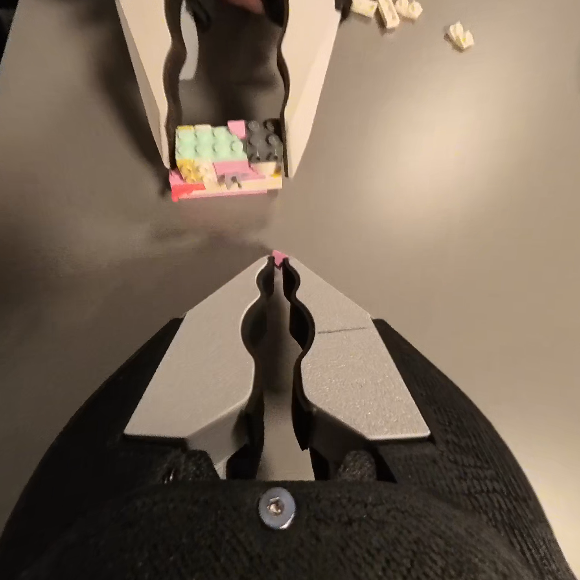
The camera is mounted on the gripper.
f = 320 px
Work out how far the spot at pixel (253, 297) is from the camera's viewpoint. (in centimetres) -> Approximately 10.5 centimetres
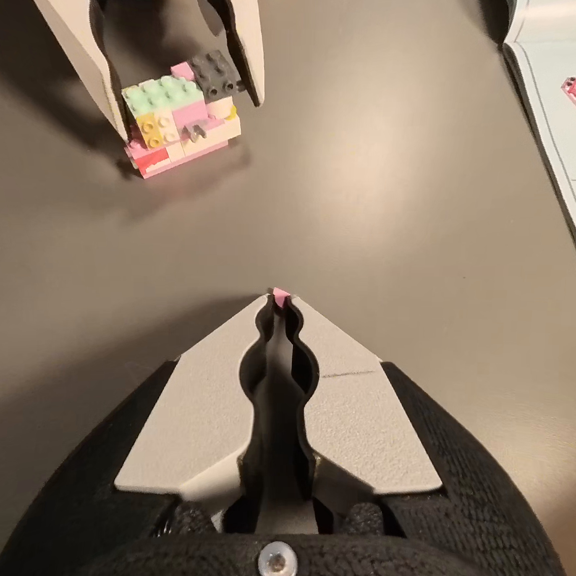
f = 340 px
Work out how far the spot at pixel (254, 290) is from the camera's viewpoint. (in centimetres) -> Approximately 15.8 centimetres
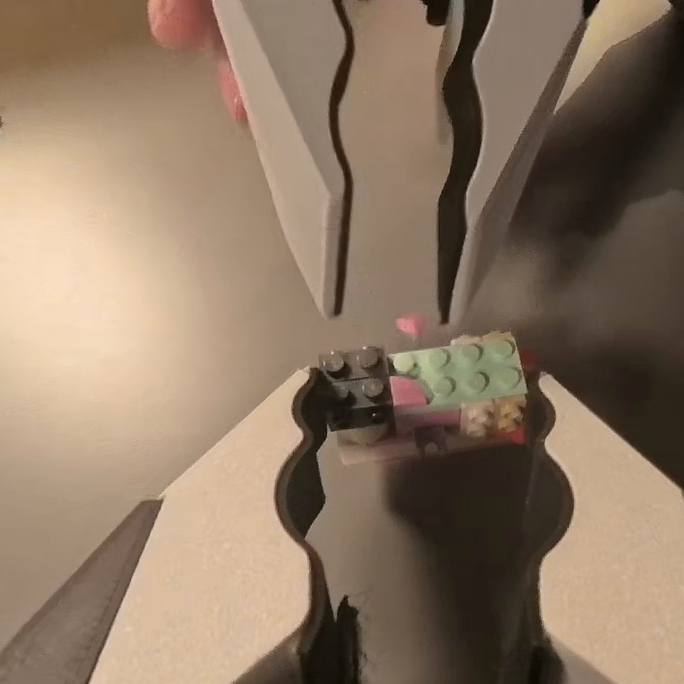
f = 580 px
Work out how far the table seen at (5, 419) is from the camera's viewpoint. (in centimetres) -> Approximately 19.7 centimetres
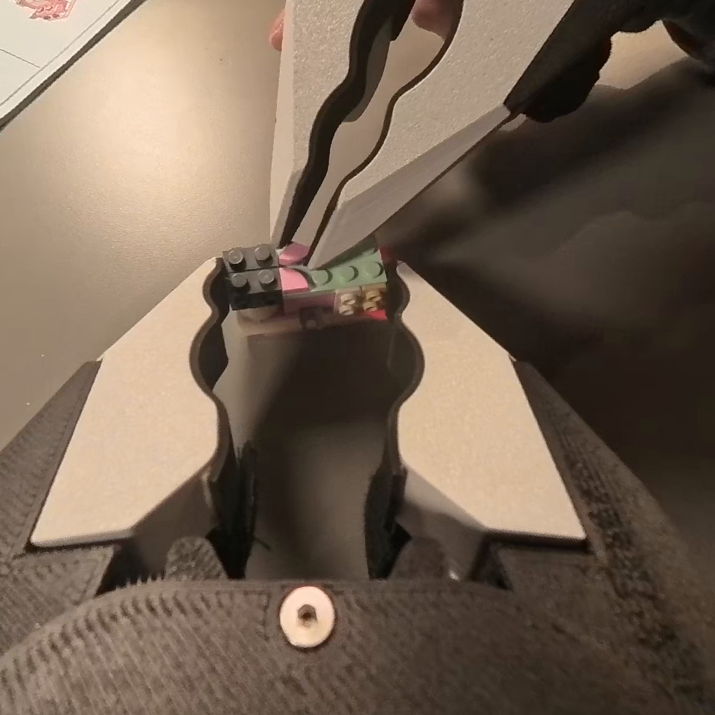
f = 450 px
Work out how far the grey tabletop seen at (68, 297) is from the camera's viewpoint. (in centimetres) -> Approximately 15.5 centimetres
